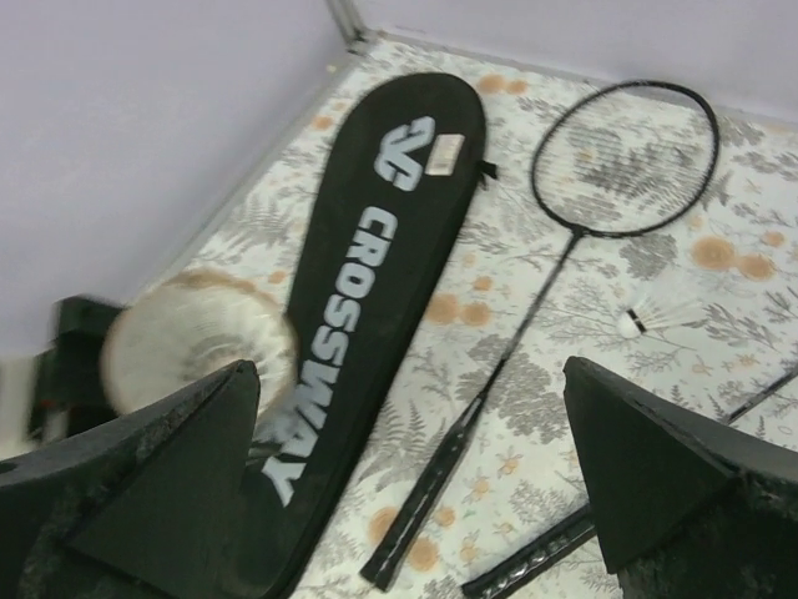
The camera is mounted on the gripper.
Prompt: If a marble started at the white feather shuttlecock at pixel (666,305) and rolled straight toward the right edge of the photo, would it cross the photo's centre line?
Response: no

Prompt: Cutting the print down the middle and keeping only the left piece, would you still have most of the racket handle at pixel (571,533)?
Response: no

